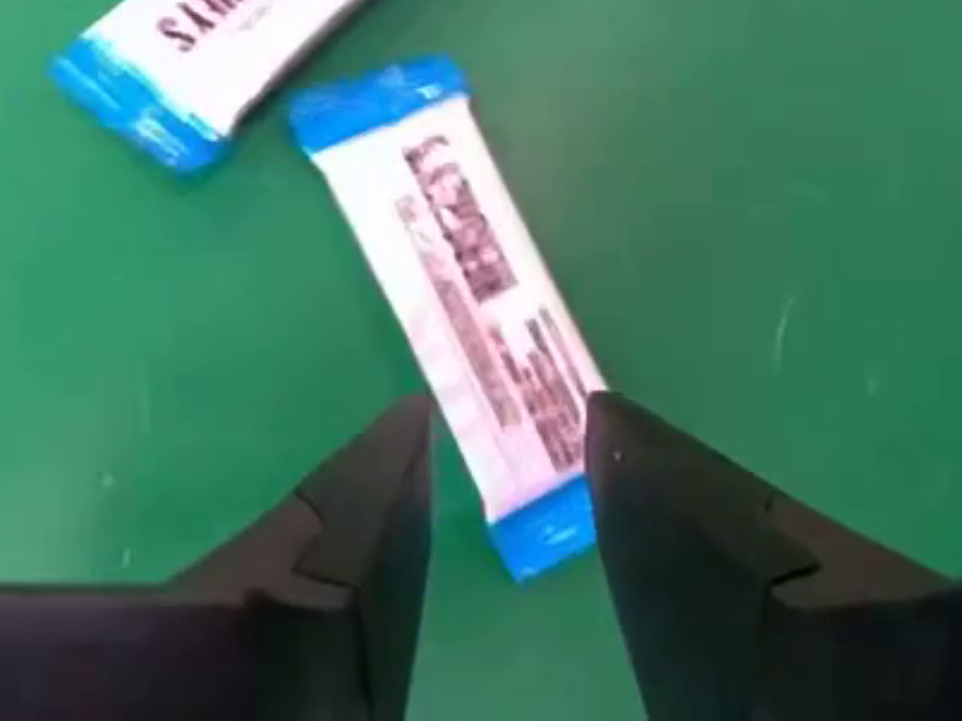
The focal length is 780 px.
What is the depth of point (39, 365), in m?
0.14
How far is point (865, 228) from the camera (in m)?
0.16
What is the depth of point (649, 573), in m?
0.08
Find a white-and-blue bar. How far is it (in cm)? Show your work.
Location: (455, 303)
Opposite edges: (363, 75), (592, 545)
Size in pixels = sqrt((592 - 363)**2 + (545 - 75)**2) = 523 px
True size ~ 9.3 cm
Depth = focal length * true size / size in pixels = 780 * 9.3 / 523 = 13.9 cm
